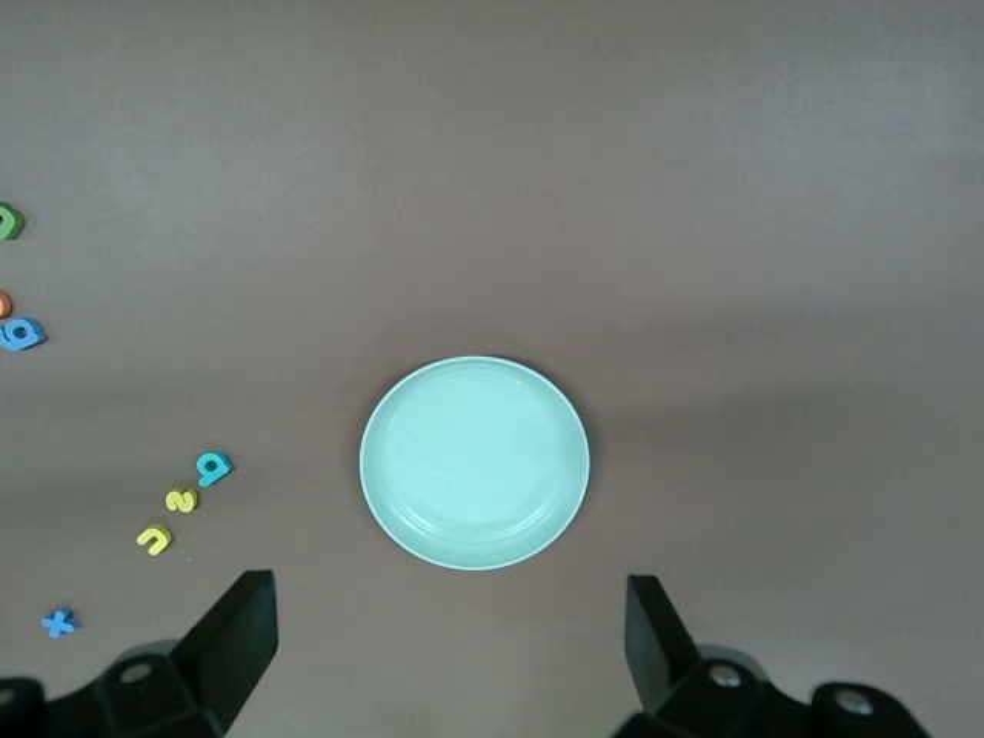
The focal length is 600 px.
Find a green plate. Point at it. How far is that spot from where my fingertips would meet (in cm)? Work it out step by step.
Where the fingertips would meet: at (456, 588), depth ≈ 16.4 cm
Green plate: at (475, 463), depth ≈ 53.4 cm
Ahead = object depth − fingertip depth = 53.4 − 16.4 = 37.0 cm
Right of the fingertips ≈ -0.7 cm
Down from the fingertips ≈ 2.3 cm
Straight-line distance = √(ahead² + right² + down²) = √(37.0² + (-0.7)² + 2.3²) = 37.1 cm
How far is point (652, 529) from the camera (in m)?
0.556
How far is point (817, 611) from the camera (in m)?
0.581
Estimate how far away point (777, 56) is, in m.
0.462
